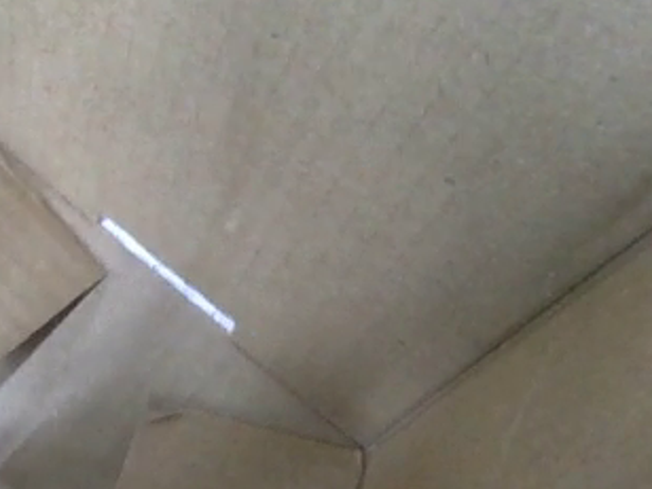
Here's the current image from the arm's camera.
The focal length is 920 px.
<question>Give me the depth of point [26, 286]. Answer in inches.</question>
<answer>6.1</answer>
<question>camera to point [197, 409] distance pls
Answer in inches.</question>
<answer>6.0</answer>
<question>Need depth of point [125, 288] from the camera. Answer in inches.</question>
<answer>6.2</answer>
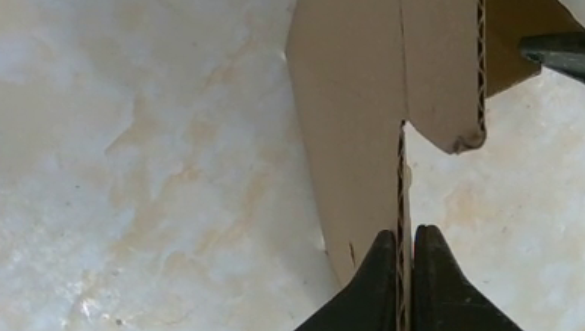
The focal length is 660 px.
<question>Give me the depth of point [86, 286]. Answer in inches.</question>
<answer>12.0</answer>
<question>camera to point [557, 8] distance pls
Answer in inches.</question>
<answer>10.7</answer>
<question>Need depth of point [35, 14] from the camera. Answer in inches.</question>
<answer>10.8</answer>
